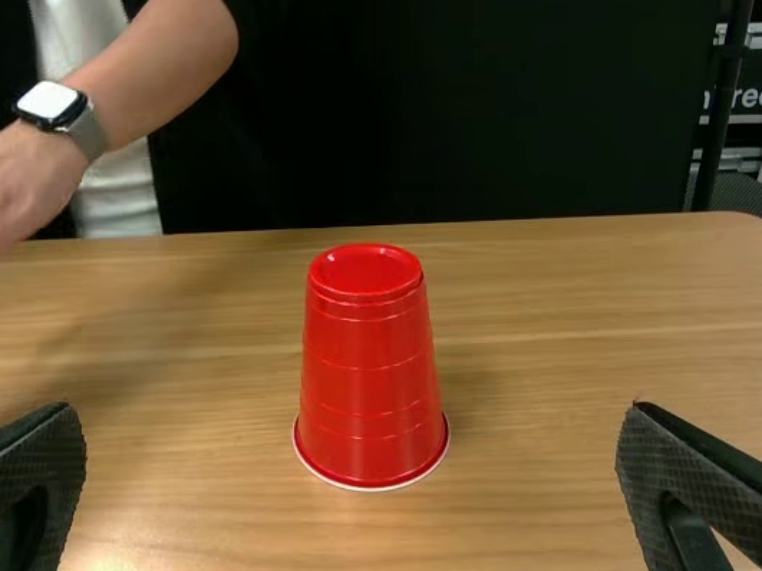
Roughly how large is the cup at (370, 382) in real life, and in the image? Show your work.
Physical size ≈ 13.6 cm
Edge pixels: (370, 244), (370, 489)
Size in pixels = 489 - 244 = 245 px
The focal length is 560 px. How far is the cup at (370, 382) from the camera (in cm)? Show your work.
Depth = focal length × physical size / size in pixels = 560 × 13.6 / 245 = 31.1 cm
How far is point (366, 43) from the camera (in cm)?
79.4
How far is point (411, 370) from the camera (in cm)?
29.9
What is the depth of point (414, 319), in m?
0.29
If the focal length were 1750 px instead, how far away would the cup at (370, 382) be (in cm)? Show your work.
Depth = focal length × physical size / size in pixels = 1750 × 13.6 / 245 = 97.1 cm
